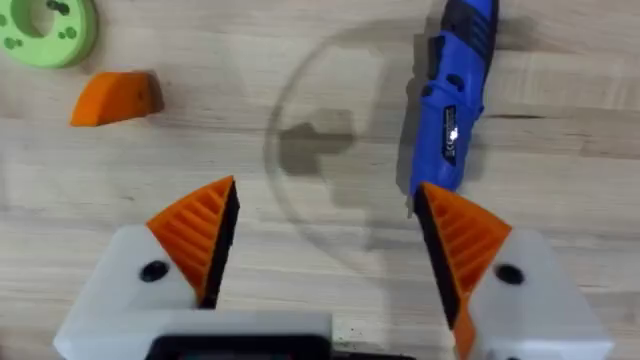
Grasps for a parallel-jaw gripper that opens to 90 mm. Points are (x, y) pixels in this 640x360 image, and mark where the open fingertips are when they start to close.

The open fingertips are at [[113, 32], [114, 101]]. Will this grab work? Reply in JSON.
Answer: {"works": false, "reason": "finger_hits_object"}

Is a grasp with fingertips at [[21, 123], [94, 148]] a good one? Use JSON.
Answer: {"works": false, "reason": "misses"}

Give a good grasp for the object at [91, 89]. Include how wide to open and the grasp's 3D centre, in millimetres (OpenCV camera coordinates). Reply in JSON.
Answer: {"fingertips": [[102, 65], [110, 134]], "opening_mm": 54, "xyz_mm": [-174, -59, 292]}

